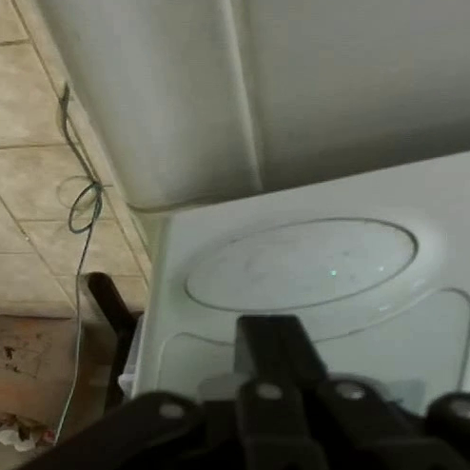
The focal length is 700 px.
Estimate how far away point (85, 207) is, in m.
1.955
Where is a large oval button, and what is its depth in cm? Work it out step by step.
Position in the image: (299, 265)
Edges: (186, 283), (414, 247)
Span in pixels = sqrt((414 - 186)^2 + (283 - 247)^2) = 231 px
Physical span ≈ 6.3 cm
Depth = focal length * physical span / span in pixels = 700 * 6.3 / 231 = 19.1 cm
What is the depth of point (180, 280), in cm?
20.9
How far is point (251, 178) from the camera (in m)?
0.232
